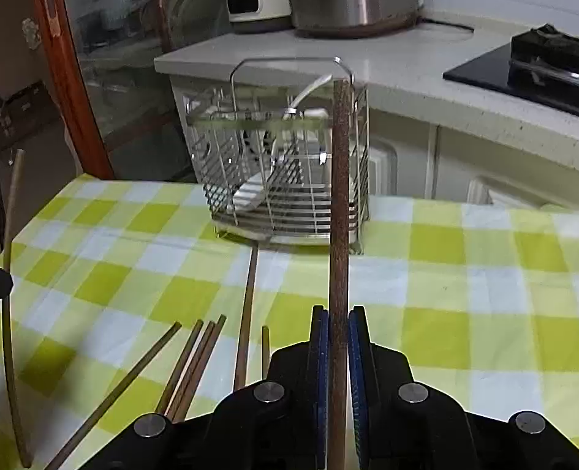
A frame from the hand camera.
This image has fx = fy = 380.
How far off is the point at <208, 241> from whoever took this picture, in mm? 413 mm
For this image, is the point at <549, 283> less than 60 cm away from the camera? yes
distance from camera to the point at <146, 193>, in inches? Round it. 20 in
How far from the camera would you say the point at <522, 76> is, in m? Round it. 0.46 m
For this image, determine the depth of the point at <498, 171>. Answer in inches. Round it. 17 in
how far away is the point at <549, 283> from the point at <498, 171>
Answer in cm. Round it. 20 cm
